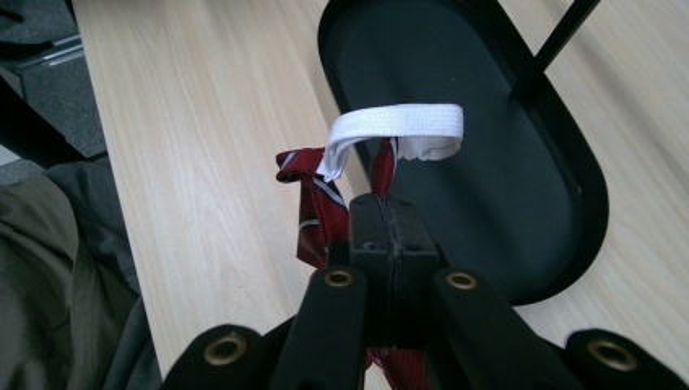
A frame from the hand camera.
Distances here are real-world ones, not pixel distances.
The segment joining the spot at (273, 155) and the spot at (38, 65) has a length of 133.2 centimeters.
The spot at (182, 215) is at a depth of 29.2 centimeters.
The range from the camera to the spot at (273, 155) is 30.1 centimeters.
